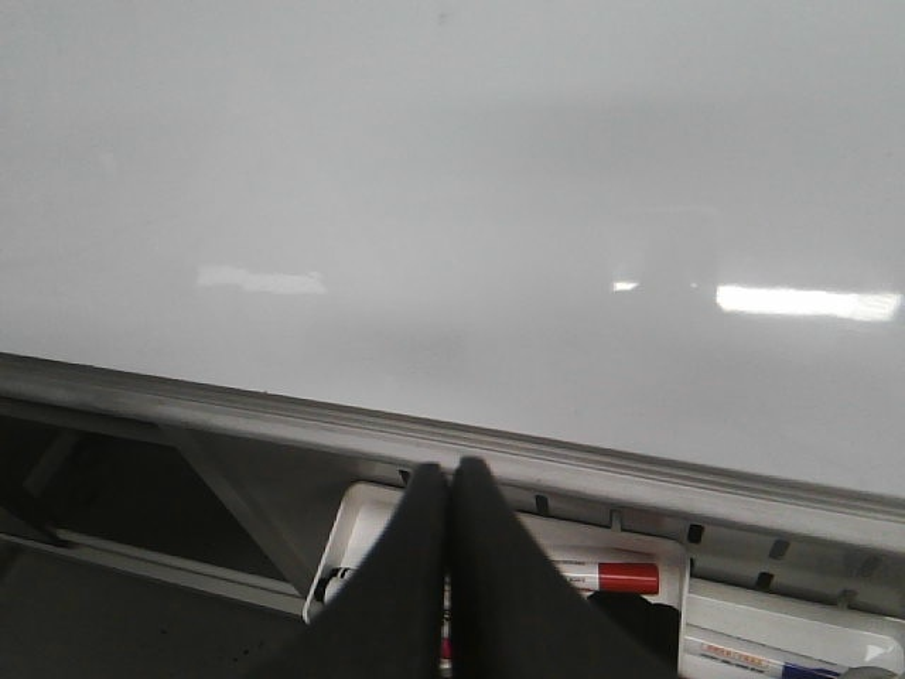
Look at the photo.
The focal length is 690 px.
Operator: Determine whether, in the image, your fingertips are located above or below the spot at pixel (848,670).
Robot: Above
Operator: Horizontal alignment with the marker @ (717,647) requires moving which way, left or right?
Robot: Right
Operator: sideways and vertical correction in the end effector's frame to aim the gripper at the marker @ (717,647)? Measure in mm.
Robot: 134mm right and 207mm down
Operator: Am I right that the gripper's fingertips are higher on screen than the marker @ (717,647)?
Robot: Yes
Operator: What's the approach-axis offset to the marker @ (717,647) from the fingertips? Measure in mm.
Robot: 174mm
